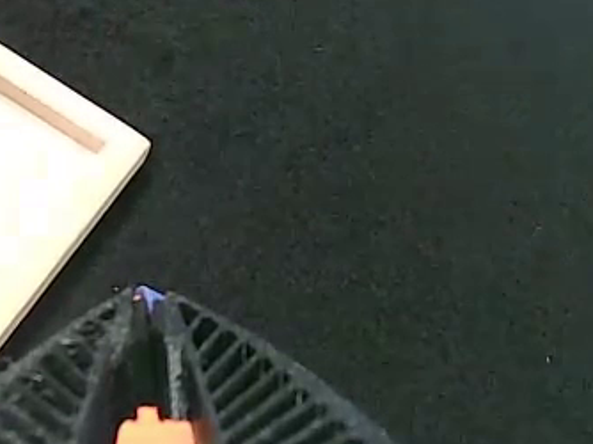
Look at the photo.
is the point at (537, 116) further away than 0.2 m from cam Yes
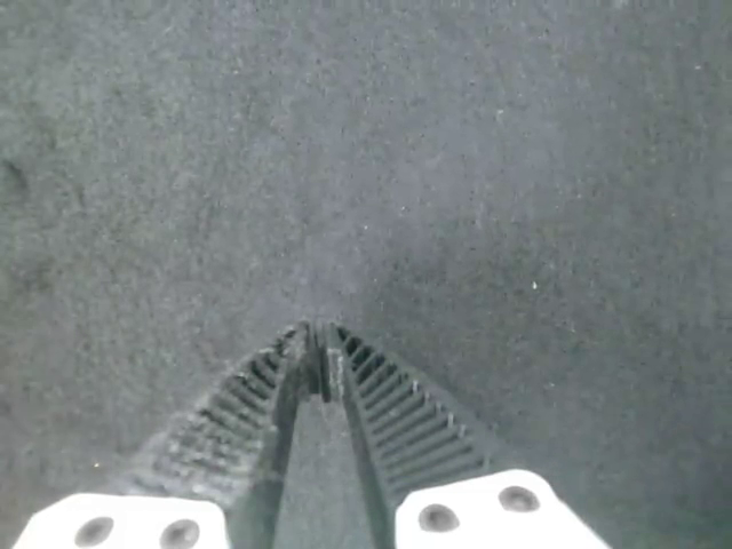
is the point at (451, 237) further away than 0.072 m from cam Yes
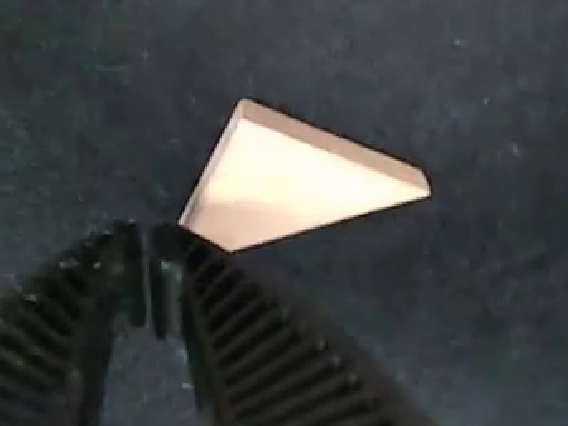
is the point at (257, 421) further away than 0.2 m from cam No
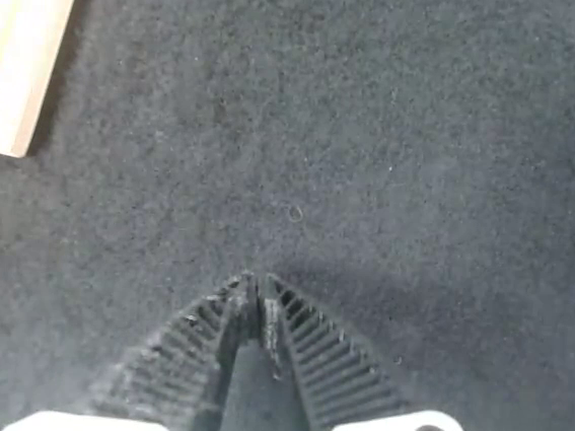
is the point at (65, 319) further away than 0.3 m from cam No
